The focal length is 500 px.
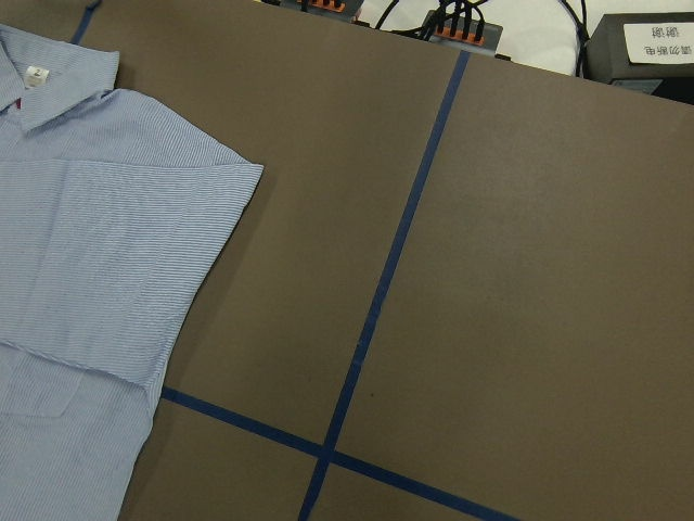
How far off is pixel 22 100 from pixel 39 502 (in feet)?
1.268

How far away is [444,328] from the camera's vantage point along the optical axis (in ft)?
1.415

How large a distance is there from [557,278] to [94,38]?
0.530 metres

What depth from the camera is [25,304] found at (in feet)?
1.506

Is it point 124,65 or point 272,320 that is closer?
point 272,320

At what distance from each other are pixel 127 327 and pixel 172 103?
22.8cm

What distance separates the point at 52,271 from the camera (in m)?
0.467

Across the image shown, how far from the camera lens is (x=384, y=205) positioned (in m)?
0.464

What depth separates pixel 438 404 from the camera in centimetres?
41.6

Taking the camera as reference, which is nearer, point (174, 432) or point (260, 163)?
point (174, 432)

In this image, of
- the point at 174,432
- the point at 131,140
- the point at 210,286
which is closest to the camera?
the point at 174,432

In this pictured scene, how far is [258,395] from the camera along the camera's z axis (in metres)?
0.428

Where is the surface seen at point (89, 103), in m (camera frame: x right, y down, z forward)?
(-0.261, -0.156, 0.505)

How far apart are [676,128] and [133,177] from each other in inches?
20.24

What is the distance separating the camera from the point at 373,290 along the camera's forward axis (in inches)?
17.48

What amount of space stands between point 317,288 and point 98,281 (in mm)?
203

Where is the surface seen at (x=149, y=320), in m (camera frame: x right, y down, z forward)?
(-0.176, 0.055, 0.444)

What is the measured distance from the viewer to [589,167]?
459 mm

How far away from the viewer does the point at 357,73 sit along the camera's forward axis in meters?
0.502

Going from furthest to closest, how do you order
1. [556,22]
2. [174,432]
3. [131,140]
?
[556,22]
[131,140]
[174,432]

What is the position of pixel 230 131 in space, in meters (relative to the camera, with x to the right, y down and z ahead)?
(-0.117, -0.125, 0.496)

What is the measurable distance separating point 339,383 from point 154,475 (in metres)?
0.171

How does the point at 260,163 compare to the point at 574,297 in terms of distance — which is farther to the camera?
the point at 260,163
